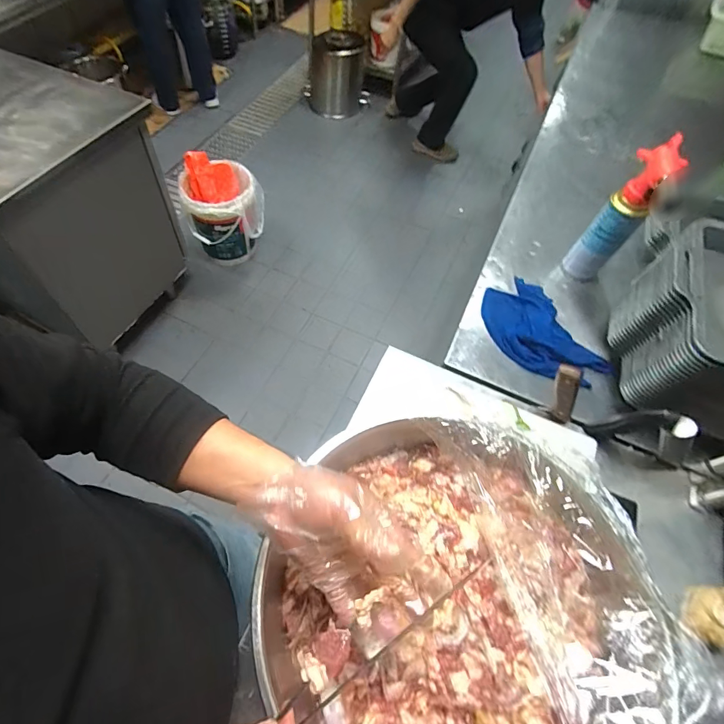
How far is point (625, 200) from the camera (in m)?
0.667
